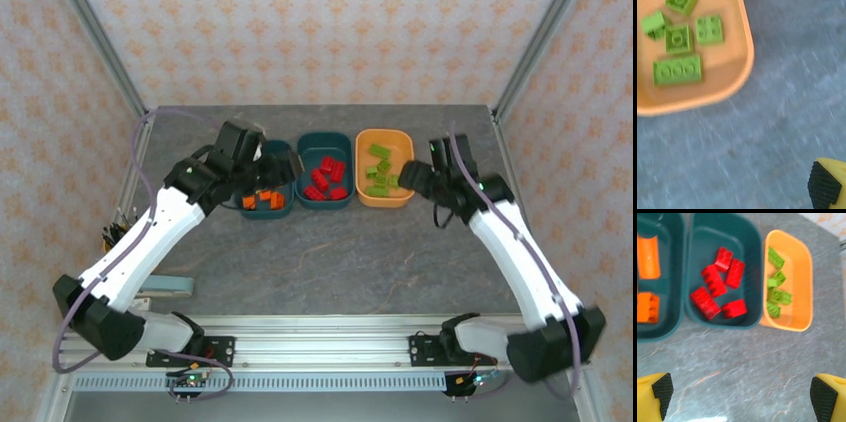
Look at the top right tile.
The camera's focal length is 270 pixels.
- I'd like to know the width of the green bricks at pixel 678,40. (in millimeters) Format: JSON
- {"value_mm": 35}
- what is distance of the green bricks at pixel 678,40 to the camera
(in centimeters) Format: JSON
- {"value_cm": 33.4}
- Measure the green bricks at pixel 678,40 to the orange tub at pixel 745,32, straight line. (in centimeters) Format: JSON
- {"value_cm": 9.9}
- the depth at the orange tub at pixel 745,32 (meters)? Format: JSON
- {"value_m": 0.266}
